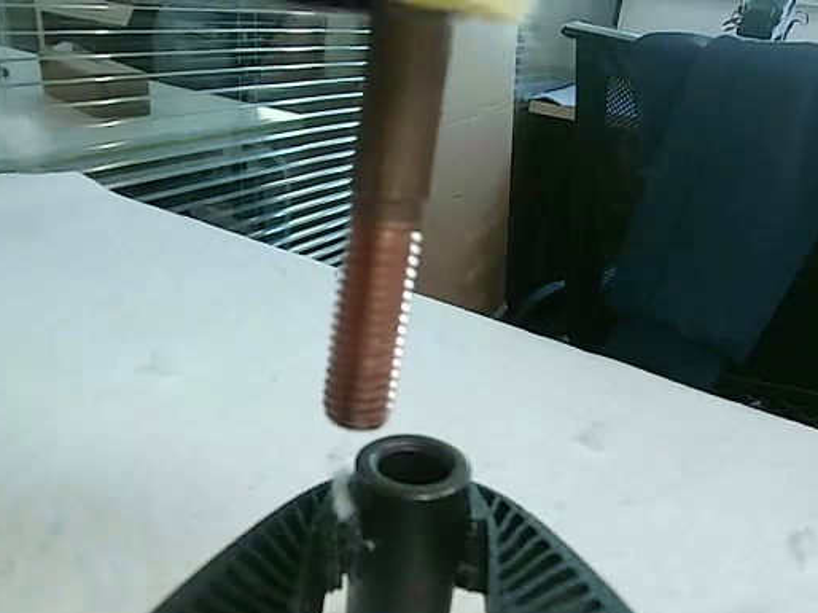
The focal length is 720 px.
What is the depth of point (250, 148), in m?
0.96
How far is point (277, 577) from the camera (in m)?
0.10
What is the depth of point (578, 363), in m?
0.48
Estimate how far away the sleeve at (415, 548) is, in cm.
12.8
